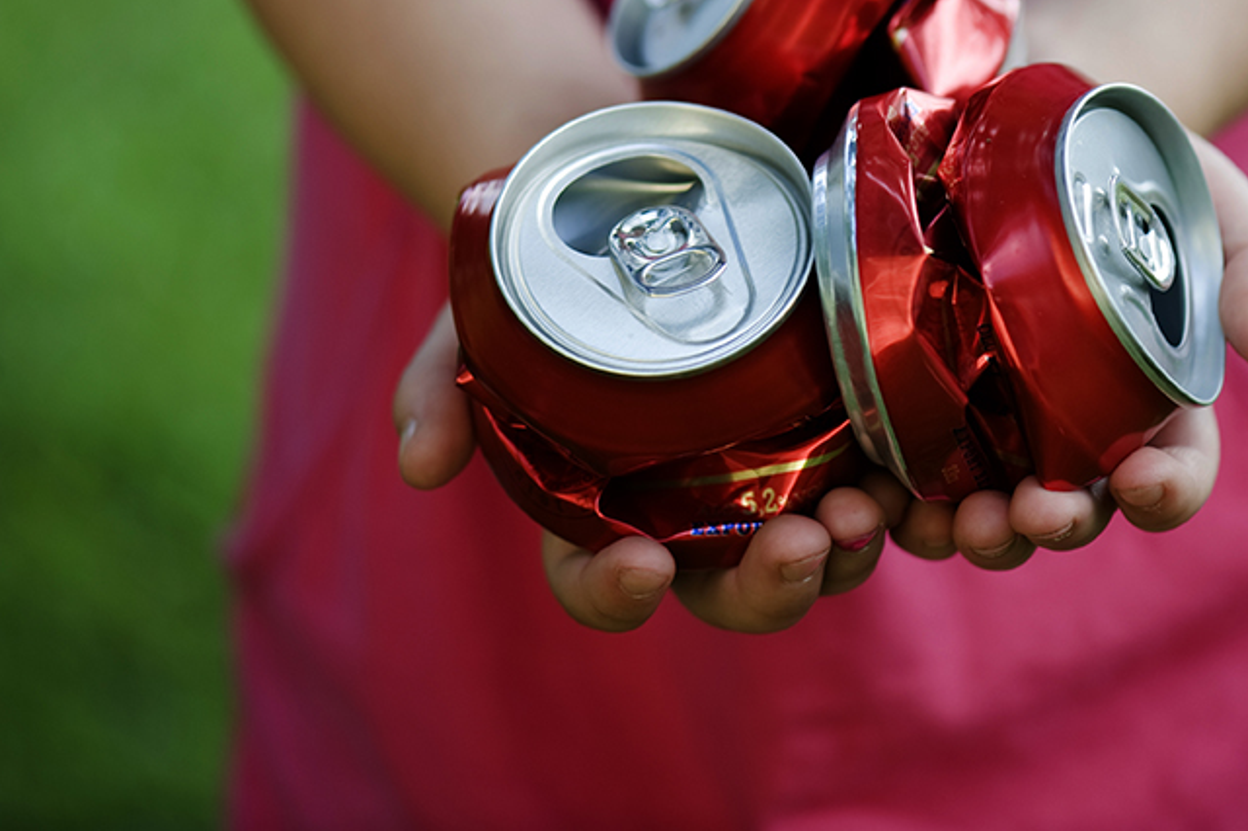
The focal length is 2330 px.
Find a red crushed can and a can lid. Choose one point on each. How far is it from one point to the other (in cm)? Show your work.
Red crushed can: pixel (650, 330), depth ≈ 38.9 cm
Can lid: pixel (652, 238), depth ≈ 39.4 cm
Offset across the image ≈ 1.5 cm
Depth offset = 39.4 - 38.9 = 0.5 cm
Distance = √(offset across the image² + depth offset²) = √(1.5² + 0.5²) = 1.6 cm
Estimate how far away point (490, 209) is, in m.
0.389
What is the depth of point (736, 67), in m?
0.420
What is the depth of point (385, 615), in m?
0.529
